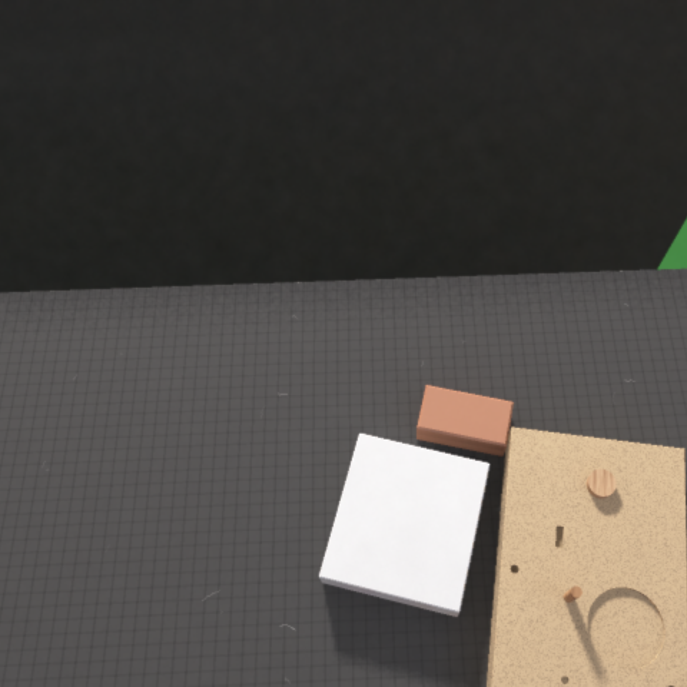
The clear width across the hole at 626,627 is 47 mm.
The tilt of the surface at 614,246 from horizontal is 90°.
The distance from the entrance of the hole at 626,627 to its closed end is 3 mm.
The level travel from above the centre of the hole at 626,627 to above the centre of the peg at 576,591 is 38 mm.
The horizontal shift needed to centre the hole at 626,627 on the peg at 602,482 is 89 mm.
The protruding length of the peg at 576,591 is 25 mm.
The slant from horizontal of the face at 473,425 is 0°.
